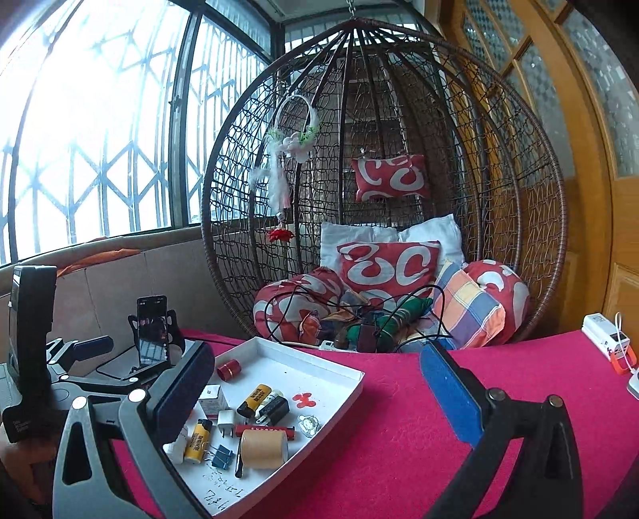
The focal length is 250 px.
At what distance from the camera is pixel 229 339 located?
1.815 ft

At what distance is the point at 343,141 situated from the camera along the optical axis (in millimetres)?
923

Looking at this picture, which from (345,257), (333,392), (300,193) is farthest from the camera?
(300,193)

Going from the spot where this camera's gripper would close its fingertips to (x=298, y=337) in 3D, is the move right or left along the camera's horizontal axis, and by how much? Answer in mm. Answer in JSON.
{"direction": "left", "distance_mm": 43}

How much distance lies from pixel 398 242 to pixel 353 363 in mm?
576

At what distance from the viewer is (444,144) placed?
89.8 cm

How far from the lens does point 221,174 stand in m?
0.647

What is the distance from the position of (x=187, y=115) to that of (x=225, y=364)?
0.924 m

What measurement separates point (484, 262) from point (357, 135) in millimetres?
724

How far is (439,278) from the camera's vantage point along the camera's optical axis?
0.703 m

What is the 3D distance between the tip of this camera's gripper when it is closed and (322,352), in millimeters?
381

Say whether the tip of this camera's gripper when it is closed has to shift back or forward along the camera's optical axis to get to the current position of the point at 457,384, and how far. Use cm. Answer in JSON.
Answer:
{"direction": "back", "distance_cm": 5.6}

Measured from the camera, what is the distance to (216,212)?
2.120ft

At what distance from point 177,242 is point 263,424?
634 millimetres

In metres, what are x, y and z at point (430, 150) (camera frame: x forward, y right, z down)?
(0.859, 0.473, -0.498)

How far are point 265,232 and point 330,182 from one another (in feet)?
1.223

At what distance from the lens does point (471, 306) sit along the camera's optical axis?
466 mm

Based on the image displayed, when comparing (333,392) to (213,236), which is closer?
(333,392)

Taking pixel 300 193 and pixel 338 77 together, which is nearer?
pixel 338 77

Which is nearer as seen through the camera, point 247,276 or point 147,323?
point 147,323

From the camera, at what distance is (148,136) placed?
2.329 feet

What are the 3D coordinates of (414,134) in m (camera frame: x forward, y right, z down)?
(0.825, 0.391, -0.543)

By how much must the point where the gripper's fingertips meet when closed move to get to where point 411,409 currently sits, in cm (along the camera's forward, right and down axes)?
(17.0, 13.7, 16.8)

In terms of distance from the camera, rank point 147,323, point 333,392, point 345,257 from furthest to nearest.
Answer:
point 345,257, point 147,323, point 333,392

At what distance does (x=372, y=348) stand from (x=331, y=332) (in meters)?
0.135

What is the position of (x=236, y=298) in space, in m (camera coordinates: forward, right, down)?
(0.630, -0.214, 0.076)

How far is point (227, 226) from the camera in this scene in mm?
689
